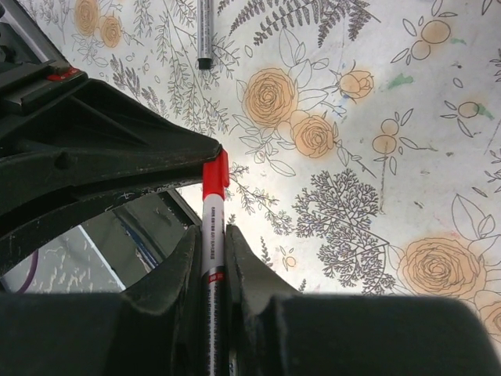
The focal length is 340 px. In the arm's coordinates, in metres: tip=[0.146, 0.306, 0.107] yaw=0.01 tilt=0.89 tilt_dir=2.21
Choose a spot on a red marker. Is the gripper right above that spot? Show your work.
Red marker: pixel (215, 168)
Going straight down, the gripper lands at: (303, 194)
Offset right in the picture: about -0.020 m
Offset up in the picture: about 0.024 m
Picture right, in the arm's axes = (cos(yaw), sin(yaw)) = (cos(0.01), sin(0.01)) = (1.000, 0.010)
Picture up, in the arm's axes = (-sin(yaw), cos(yaw)) = (-0.010, 1.000)
Move = offset right * picture right + offset up * picture up = -0.020 * (1.000, 0.010) + 0.024 * (-0.010, 1.000) = (-0.020, 0.024) m
New position = tip + move = (0.146, 0.306) + (-0.020, 0.024) = (0.126, 0.330) m
Length of the move = sqrt((-0.020)^2 + 0.024^2) = 0.031 m
Lined up (within 0.02 m)? 0.031 >= 0.02, so no
